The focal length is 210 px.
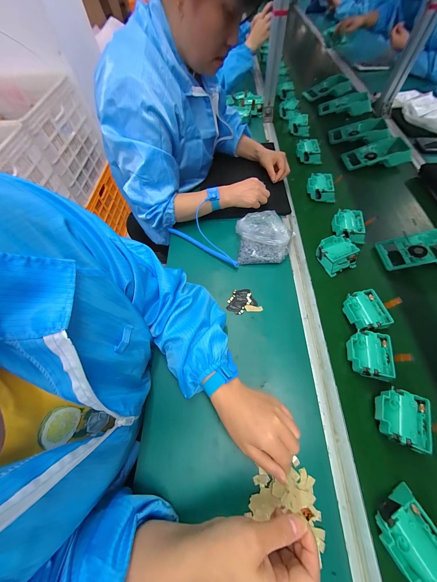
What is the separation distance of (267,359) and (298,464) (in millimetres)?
161

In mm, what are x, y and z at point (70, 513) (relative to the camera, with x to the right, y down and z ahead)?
(-157, 237, 224)

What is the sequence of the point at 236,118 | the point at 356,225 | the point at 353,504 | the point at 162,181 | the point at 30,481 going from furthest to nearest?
the point at 236,118 → the point at 356,225 → the point at 162,181 → the point at 353,504 → the point at 30,481

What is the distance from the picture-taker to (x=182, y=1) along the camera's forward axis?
14.38 inches

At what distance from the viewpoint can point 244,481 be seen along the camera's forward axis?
32.2 cm

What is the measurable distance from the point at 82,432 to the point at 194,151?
61.1 cm

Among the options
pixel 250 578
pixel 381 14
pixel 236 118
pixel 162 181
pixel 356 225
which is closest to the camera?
pixel 250 578

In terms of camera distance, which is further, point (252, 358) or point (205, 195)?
point (205, 195)

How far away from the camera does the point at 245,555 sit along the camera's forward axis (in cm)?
20.7

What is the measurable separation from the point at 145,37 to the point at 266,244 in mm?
439

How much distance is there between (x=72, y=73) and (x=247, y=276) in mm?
1363

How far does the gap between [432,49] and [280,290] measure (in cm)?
158.7

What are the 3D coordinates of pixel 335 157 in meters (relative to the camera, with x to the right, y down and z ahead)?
(0.399, -0.458, 0.720)

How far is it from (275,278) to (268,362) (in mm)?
188

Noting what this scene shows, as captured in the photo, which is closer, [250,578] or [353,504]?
[250,578]

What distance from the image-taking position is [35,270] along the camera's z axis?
0.190 meters

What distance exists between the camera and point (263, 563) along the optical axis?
210mm

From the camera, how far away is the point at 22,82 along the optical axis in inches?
41.17

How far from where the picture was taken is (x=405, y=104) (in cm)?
85.3

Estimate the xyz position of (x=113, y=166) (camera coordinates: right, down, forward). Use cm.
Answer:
(-26.8, -31.6, 53.6)

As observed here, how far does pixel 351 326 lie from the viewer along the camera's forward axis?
42.6 centimetres

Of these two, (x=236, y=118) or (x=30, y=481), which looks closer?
(x=30, y=481)

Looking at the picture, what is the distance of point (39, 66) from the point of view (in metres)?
1.002
